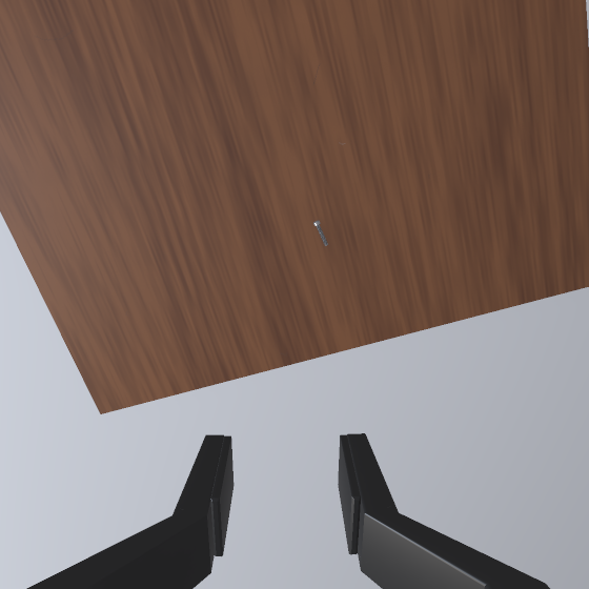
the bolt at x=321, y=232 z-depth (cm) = 33
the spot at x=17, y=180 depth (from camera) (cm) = 32
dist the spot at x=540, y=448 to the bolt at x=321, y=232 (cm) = 29
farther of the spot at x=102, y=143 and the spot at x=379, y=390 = spot at x=379, y=390
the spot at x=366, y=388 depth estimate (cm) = 38
